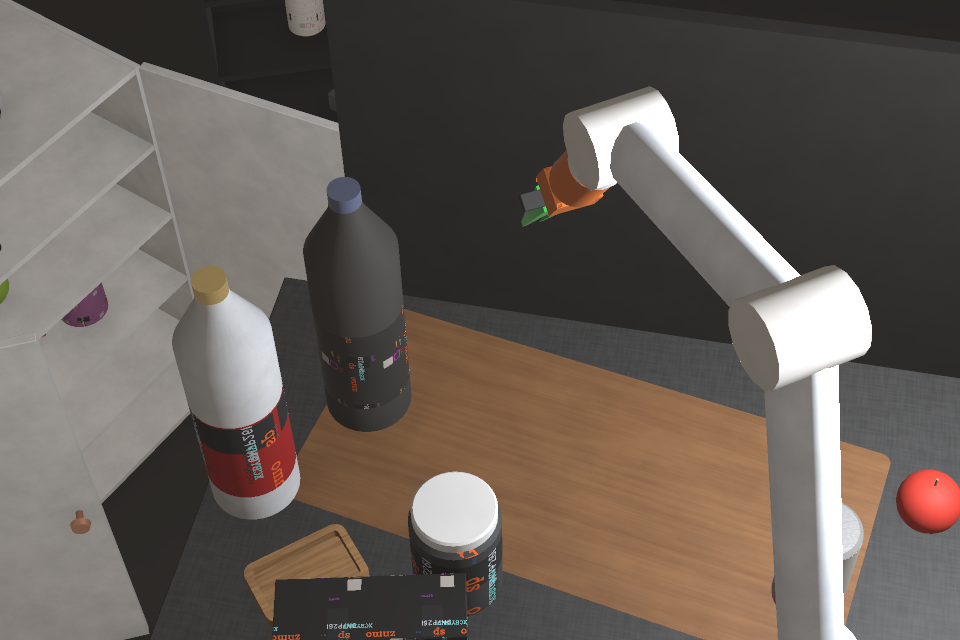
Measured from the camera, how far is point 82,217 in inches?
93.36

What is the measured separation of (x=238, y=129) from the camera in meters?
2.154

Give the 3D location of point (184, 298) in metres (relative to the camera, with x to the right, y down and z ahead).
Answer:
(-0.483, -0.035, 2.548)

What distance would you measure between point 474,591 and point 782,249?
2.302 feet

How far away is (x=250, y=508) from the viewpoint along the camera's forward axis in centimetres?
151.2

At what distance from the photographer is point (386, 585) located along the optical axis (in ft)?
4.508

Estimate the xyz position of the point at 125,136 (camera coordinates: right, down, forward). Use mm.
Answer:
(-516, -267, 2272)

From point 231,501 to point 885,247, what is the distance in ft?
2.797

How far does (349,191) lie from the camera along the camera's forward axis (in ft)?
4.507

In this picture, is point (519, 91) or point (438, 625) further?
point (519, 91)

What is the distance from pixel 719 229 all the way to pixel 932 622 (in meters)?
0.514

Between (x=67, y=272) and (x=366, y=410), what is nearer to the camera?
(x=366, y=410)

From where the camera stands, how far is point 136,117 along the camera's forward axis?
2235mm

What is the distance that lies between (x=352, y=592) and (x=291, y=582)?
55mm

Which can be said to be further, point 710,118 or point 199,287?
point 710,118

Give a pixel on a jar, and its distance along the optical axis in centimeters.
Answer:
(458, 534), 136.2 centimeters

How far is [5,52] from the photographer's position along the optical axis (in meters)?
2.172

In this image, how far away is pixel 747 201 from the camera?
1858mm
